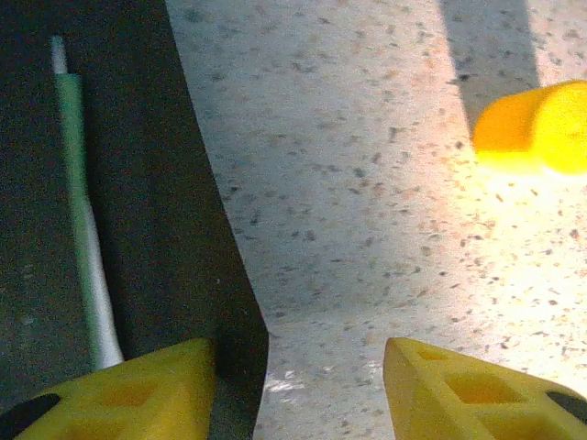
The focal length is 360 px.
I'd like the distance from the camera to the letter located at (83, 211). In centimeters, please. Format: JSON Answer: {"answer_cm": 9.9}
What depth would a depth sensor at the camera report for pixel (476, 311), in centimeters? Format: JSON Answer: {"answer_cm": 12.1}
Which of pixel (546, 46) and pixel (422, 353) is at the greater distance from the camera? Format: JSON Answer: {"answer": "pixel (546, 46)"}
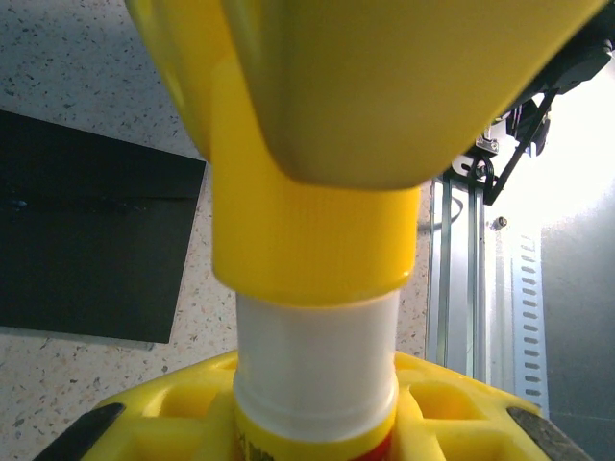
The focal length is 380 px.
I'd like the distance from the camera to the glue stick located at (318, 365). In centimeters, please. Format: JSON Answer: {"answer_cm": 4.8}
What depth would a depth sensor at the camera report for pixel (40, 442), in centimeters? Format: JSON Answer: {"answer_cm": 19.7}
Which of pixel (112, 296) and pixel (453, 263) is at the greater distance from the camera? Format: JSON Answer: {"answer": "pixel (453, 263)"}
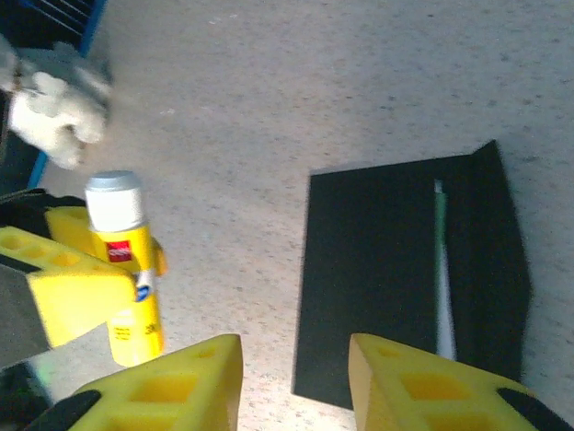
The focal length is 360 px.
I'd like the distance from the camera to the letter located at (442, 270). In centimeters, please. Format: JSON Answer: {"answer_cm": 23.2}
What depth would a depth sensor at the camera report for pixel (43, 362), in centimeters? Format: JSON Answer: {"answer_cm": 50.1}
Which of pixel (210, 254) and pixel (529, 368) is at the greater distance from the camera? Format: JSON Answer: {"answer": "pixel (210, 254)"}
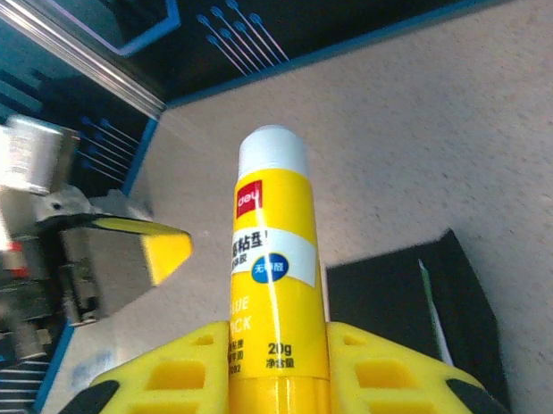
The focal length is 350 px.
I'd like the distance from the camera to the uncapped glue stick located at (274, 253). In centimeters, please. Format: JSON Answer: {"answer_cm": 8.6}
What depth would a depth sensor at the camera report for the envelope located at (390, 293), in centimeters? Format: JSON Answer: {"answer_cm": 34.5}
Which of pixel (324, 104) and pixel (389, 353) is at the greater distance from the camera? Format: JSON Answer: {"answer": "pixel (324, 104)"}
